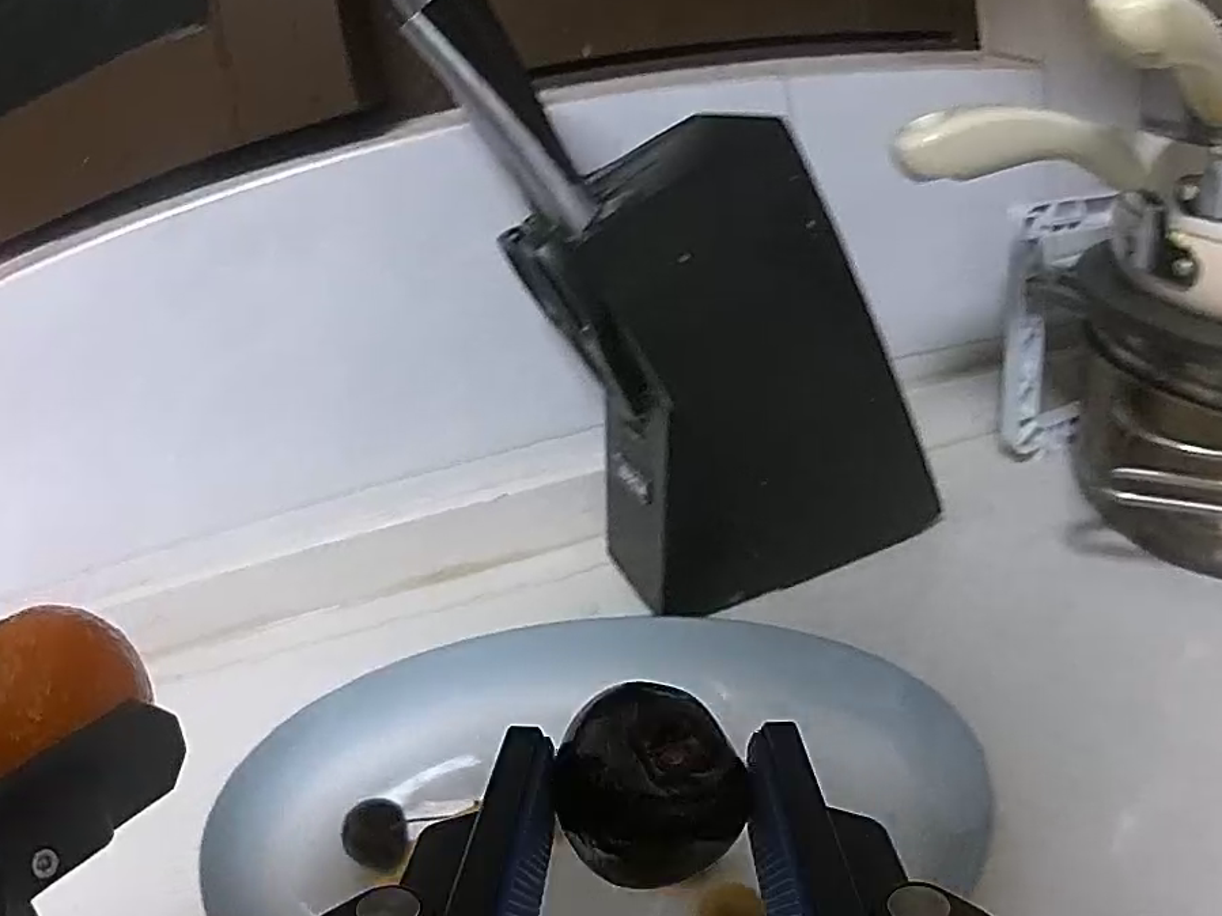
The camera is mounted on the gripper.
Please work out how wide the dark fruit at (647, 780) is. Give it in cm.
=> Just about 2.7 centimetres.
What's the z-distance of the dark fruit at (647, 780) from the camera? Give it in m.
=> Around 0.111 metres.
